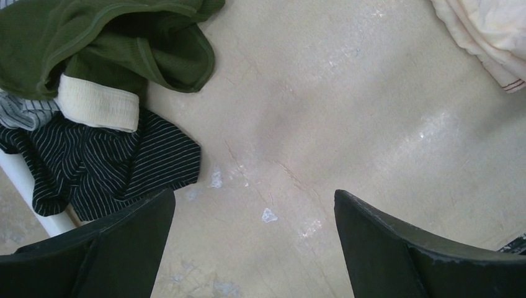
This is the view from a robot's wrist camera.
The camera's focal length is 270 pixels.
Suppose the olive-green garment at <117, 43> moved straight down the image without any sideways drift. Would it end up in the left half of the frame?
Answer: yes
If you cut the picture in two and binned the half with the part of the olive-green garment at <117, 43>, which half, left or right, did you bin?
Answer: left
